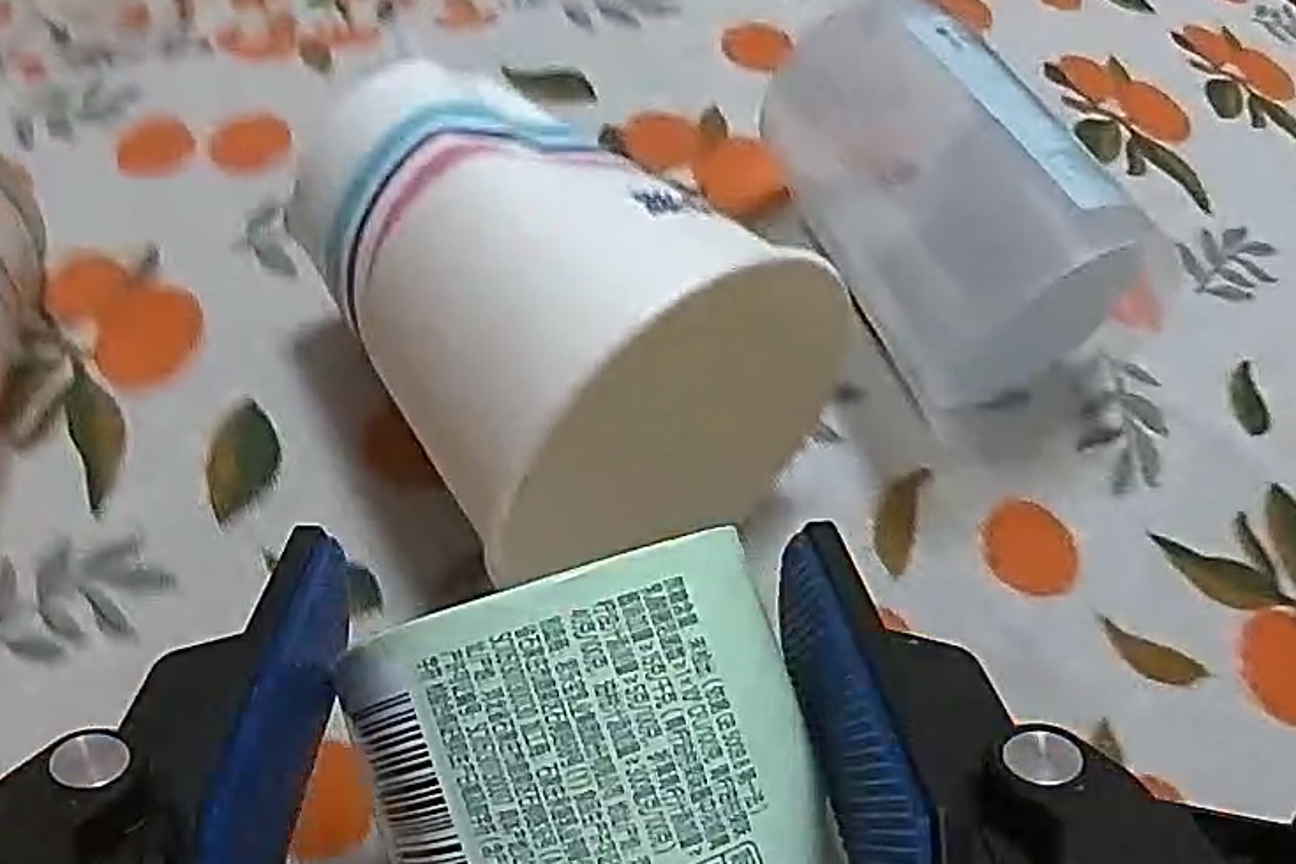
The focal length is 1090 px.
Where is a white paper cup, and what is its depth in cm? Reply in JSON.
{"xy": [603, 364], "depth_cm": 13.7}
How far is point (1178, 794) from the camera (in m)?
0.16
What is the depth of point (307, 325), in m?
0.22
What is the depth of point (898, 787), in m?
0.08
